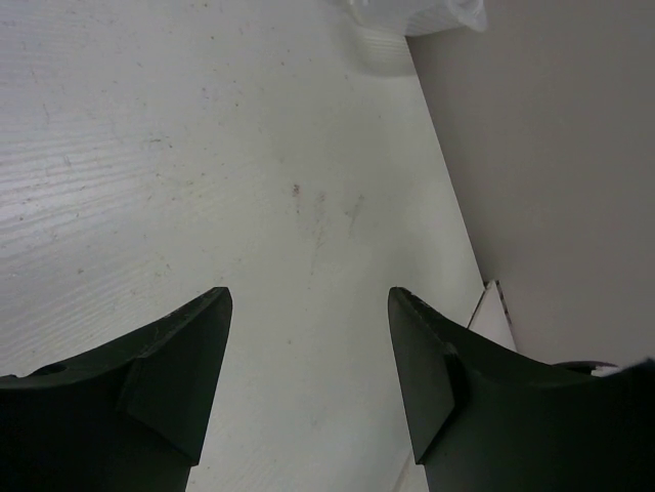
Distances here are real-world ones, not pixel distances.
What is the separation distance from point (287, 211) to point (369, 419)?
0.620ft

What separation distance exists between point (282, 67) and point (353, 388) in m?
0.272

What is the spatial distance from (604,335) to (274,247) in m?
0.618

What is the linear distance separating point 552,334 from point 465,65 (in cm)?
47.2

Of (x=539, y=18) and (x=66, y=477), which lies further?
(x=539, y=18)

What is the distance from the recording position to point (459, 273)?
1.895ft

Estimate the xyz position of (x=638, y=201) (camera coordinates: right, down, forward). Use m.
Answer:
(0.443, -0.070, 0.549)

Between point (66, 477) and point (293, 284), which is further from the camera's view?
point (293, 284)

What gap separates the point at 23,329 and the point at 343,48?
0.387m

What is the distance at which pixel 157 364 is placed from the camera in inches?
3.36

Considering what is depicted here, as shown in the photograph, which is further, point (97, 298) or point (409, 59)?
point (409, 59)

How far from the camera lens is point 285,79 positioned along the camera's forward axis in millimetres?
328

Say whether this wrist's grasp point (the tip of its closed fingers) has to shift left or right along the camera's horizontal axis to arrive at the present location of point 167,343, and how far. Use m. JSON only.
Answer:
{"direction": "left", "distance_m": 0.030}

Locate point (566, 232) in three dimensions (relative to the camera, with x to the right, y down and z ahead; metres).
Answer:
(0.383, -0.030, 0.614)

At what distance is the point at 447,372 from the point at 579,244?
0.651m

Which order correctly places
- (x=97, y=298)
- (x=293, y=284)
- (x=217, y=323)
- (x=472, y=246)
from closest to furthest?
(x=217, y=323) < (x=97, y=298) < (x=293, y=284) < (x=472, y=246)

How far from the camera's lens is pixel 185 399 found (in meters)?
0.103

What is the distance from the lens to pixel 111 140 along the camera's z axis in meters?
0.201

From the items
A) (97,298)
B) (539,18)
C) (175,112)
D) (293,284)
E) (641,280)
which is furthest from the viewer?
(641,280)

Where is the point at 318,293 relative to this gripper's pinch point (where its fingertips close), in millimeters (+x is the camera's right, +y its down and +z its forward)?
(4, 16, 165)

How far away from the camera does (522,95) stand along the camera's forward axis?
1.908 feet

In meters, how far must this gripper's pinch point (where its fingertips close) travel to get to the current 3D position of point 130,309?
0.100

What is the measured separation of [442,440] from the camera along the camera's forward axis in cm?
8.3

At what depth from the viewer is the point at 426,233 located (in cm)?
50.6

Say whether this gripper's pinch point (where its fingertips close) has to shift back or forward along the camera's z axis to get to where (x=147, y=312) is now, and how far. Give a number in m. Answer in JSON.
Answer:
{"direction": "forward", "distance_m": 0.051}

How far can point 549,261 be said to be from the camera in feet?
2.111

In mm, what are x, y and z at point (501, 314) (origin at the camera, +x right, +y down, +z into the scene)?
(318, 109, 694)
